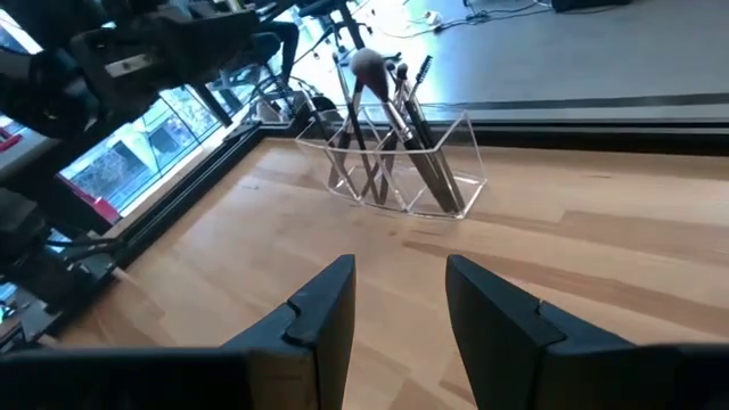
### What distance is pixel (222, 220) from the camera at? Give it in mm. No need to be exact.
Roughly 509 millimetres from the viewpoint.

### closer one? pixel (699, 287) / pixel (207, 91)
It looks like pixel (699, 287) is nearer.

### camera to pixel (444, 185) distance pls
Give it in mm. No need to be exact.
Estimated at 318 millimetres.

